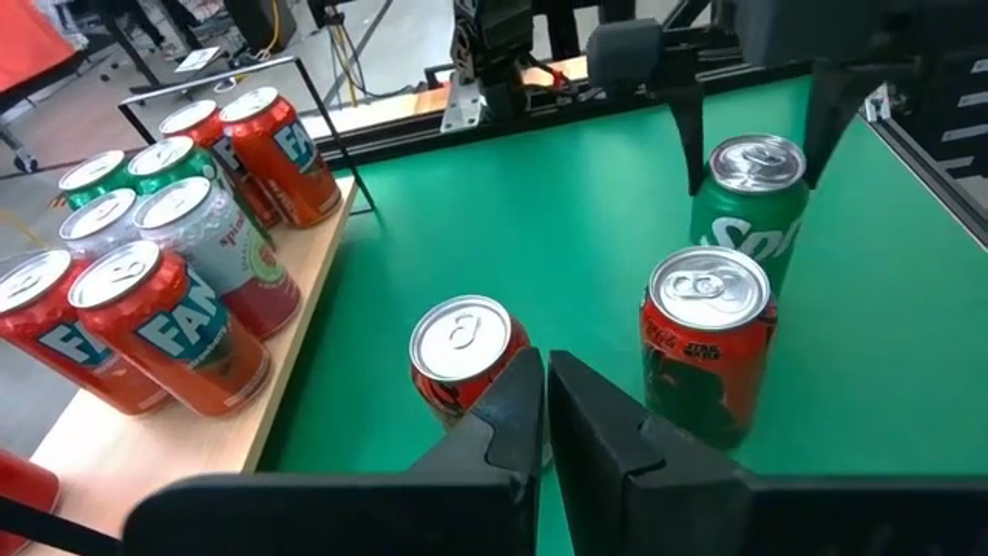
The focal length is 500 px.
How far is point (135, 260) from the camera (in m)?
0.298
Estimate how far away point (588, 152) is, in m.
0.558
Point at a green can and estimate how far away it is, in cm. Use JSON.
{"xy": [752, 198], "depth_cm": 27.5}
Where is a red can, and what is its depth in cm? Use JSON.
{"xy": [275, 152], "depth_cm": 43.9}
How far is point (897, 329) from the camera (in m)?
0.330
